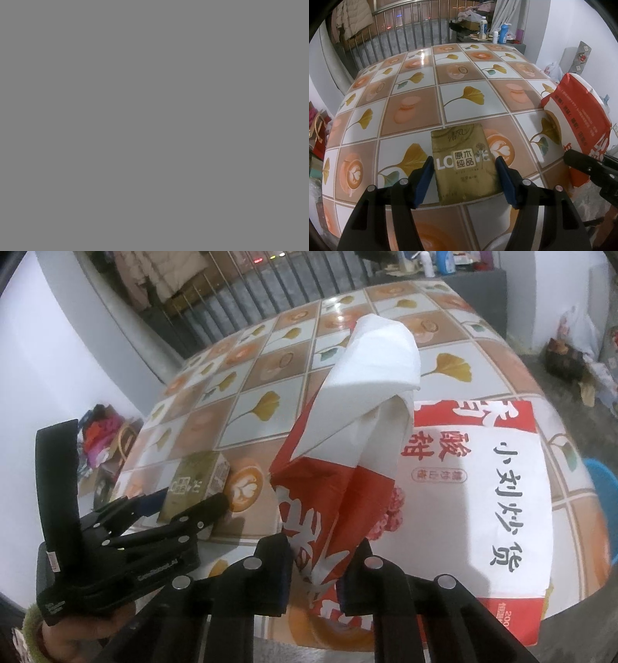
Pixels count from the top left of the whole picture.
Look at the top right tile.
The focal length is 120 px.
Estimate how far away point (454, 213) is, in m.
0.093
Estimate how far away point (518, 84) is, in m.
0.214
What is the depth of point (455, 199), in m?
0.082
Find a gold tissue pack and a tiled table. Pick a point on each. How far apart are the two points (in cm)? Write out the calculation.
Gold tissue pack: at (465, 164), depth ≈ 9.6 cm
Tiled table: at (417, 108), depth ≈ 17.0 cm
Gap in the image plane ≈ 9.5 cm
Depth gap = 17.0 - 9.6 = 7.4 cm
Straight-line distance = √(gap in the image plane² + depth gap²) = √(9.5² + 7.4²) = 12.0 cm
